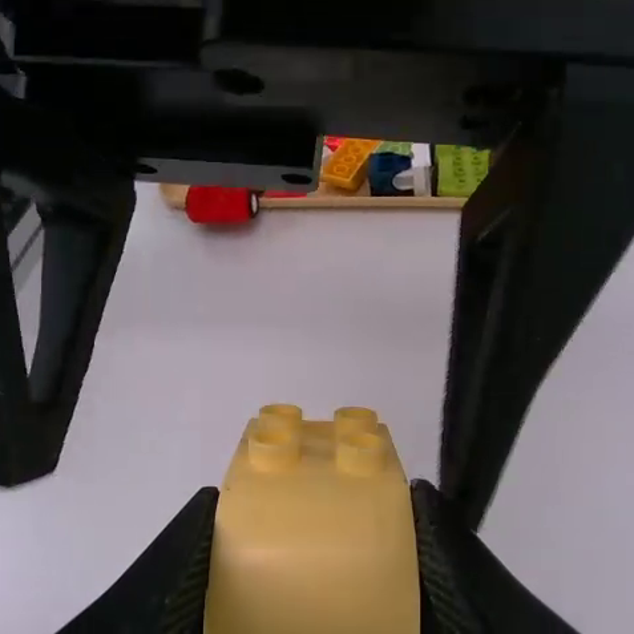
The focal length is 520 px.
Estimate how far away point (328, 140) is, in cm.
52.8
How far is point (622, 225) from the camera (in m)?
0.07
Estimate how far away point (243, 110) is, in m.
0.11
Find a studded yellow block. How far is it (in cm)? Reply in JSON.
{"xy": [315, 561], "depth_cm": 7.7}
